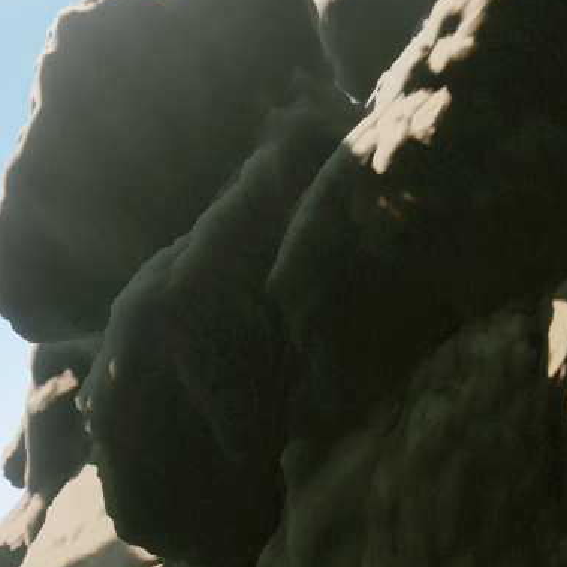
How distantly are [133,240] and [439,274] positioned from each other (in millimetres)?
30315

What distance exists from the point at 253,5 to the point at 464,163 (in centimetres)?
3581

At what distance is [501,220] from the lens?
18.8 m

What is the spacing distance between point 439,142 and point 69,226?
3744 cm

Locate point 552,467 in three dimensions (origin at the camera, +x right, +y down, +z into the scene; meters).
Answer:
(8.52, 5.70, 15.15)

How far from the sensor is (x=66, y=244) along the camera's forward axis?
162 ft

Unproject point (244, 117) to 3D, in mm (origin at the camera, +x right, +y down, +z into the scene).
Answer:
(-3474, -15308, 42580)

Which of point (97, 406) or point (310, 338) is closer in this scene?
point (310, 338)

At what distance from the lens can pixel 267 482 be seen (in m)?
32.7

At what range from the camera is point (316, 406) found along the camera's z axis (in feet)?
89.0

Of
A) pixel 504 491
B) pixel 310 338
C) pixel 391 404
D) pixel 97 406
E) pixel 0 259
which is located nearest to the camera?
pixel 504 491

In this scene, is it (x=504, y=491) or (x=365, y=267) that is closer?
(x=504, y=491)

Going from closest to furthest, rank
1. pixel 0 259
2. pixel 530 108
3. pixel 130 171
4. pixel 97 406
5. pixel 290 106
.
pixel 530 108, pixel 97 406, pixel 290 106, pixel 130 171, pixel 0 259

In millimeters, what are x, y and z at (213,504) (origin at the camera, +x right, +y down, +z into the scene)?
(-4016, 13014, 31478)

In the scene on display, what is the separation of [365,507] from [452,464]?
537 centimetres

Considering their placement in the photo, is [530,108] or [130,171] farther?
[130,171]

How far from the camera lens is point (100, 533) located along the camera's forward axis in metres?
84.8

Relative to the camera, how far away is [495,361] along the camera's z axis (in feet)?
56.6

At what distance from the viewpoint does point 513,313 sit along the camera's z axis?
18.2 meters

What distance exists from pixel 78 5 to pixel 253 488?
44192mm

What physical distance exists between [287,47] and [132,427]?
1483 inches

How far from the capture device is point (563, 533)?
48.0 feet

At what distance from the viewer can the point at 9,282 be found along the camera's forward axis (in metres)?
51.7
